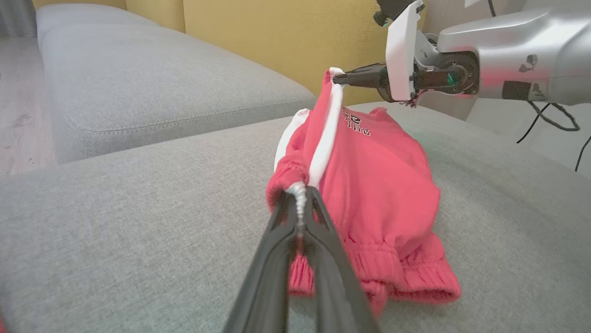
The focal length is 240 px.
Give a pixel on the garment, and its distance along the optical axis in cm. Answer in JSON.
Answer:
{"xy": [384, 186], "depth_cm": 19.4}

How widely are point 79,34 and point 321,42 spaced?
798 mm

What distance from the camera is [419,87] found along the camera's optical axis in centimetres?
25.5

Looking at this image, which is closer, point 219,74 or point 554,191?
point 554,191

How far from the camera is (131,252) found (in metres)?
0.15

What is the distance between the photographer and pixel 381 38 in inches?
24.09

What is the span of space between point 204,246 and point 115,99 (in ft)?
1.29

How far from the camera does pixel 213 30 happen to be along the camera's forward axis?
1086mm

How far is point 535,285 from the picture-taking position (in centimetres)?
18.0

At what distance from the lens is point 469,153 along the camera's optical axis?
1.231ft

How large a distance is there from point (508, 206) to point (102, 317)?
37.9cm

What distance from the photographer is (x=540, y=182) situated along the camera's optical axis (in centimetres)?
33.6

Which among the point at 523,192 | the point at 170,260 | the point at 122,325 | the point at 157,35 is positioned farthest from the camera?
the point at 157,35

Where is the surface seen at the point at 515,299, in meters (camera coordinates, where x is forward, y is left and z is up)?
(0.166, -0.166, -0.100)

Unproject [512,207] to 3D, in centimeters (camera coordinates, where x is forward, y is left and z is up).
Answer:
(26.8, -25.6, -4.8)

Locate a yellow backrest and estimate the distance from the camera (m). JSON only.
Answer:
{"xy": [280, 28], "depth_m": 0.772}

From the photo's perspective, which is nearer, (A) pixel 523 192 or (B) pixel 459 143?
(A) pixel 523 192

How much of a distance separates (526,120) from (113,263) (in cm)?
117.5

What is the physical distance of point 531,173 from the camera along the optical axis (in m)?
0.36
